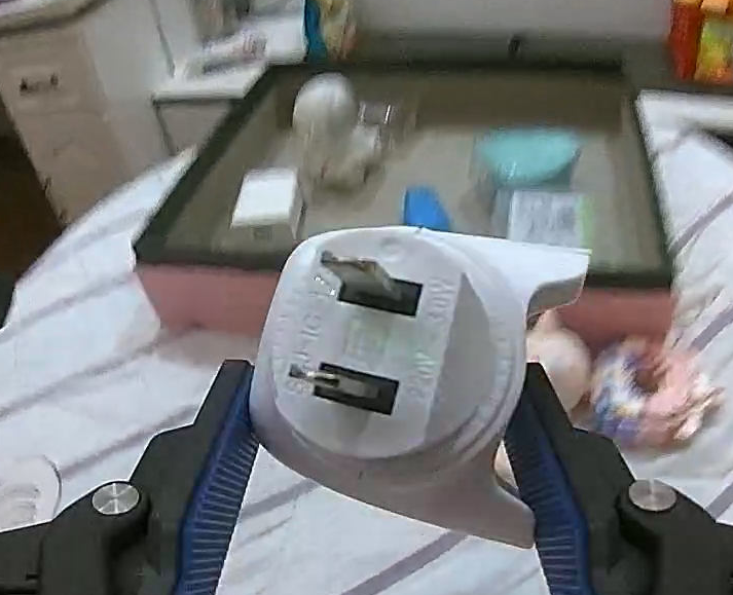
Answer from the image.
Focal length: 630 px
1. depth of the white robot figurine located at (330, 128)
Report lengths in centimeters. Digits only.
39.6
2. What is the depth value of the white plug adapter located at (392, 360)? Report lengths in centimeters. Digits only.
9.5
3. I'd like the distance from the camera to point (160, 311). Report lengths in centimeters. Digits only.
35.5
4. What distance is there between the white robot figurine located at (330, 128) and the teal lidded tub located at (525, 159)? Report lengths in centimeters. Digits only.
12.5
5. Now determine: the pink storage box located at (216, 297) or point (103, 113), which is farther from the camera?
point (103, 113)
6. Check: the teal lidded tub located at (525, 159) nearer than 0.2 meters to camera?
no
